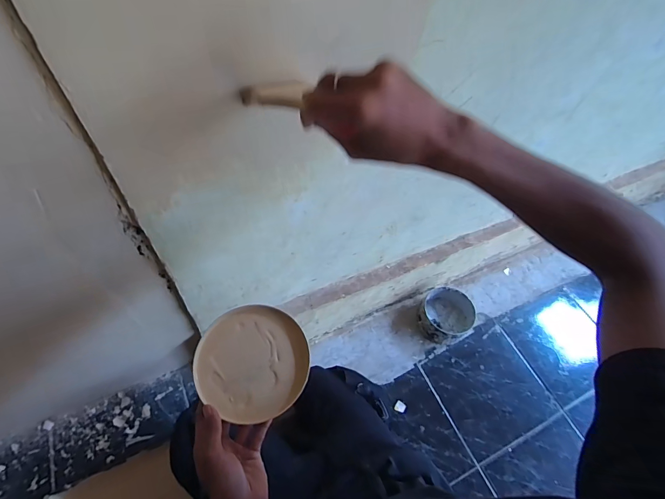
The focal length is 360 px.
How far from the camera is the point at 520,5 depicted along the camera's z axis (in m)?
0.479

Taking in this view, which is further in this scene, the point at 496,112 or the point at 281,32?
the point at 496,112

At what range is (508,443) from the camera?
913mm

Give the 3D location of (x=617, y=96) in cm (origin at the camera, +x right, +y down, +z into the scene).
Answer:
(63.1, -33.9, 80.0)

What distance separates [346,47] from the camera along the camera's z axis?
15.46 inches

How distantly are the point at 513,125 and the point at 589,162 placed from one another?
57.7cm

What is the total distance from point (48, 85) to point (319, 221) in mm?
437

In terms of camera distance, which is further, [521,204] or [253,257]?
[253,257]

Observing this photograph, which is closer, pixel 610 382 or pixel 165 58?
pixel 610 382

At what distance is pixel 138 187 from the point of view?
451 millimetres

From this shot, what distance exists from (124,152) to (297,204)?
272 millimetres

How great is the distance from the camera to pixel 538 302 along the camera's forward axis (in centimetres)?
113.1

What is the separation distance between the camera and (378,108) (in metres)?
0.267

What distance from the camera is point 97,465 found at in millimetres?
813

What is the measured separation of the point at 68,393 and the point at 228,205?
694 millimetres

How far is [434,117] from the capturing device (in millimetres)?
294

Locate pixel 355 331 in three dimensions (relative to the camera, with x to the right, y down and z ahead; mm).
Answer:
(68, 239, 1049)

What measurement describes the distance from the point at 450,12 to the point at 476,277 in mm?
907

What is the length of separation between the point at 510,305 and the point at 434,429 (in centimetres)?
46.1

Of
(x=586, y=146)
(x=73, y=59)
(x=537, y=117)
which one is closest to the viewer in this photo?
(x=73, y=59)

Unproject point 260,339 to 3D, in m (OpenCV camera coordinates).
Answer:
(-0.099, 0.124, 0.499)

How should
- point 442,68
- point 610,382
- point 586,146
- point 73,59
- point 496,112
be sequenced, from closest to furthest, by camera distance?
1. point 610,382
2. point 73,59
3. point 442,68
4. point 496,112
5. point 586,146

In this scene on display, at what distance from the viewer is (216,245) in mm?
600
